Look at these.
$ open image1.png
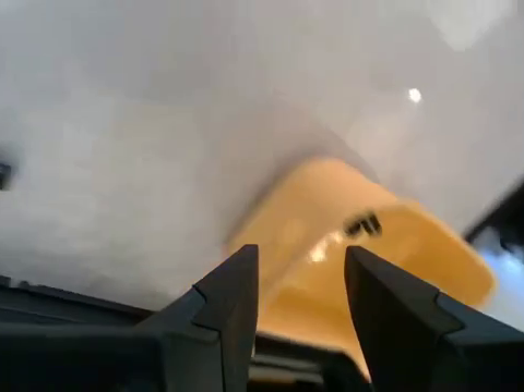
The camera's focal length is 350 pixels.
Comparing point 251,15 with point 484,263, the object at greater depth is point 484,263.
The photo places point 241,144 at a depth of 17.8 centimetres.
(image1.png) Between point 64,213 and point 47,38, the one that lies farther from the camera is point 64,213.
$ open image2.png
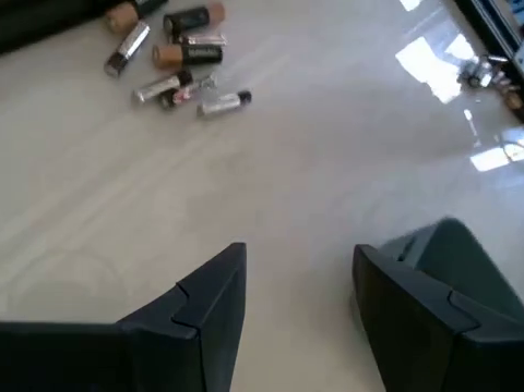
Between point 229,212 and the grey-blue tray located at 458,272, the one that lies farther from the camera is the grey-blue tray located at 458,272.
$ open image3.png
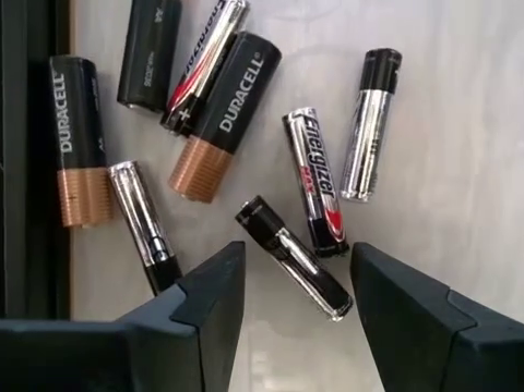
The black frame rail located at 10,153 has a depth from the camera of 9.9 centimetres.
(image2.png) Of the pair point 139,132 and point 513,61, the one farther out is point 513,61.
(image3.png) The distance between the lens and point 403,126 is 10.5 centimetres.
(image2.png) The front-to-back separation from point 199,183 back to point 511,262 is 16.5 centimetres.
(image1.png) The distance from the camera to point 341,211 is 14.7 centimetres.
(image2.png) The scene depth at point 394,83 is 37.3 centimetres.
